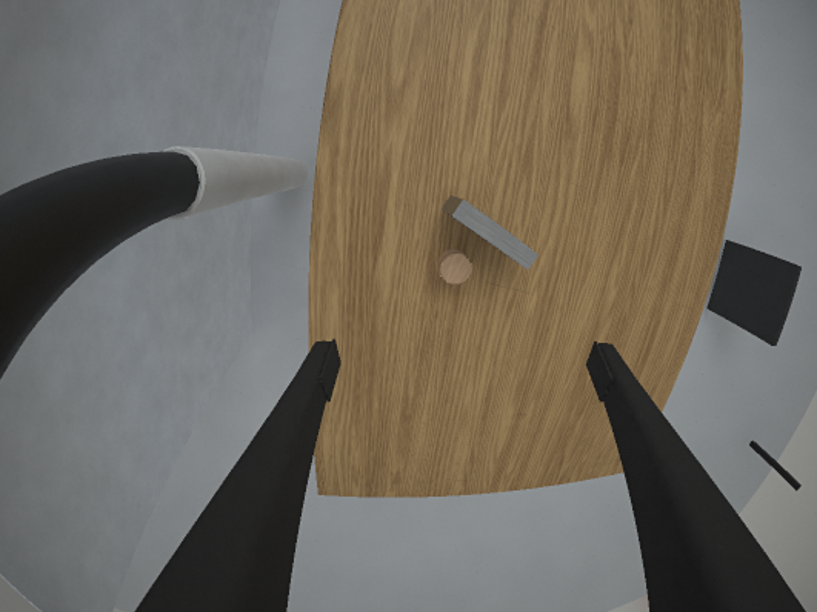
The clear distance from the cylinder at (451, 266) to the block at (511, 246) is 3 centimetres.
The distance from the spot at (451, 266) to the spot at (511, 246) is 8 centimetres.
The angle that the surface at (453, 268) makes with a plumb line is 90°.
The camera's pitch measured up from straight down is 22°.
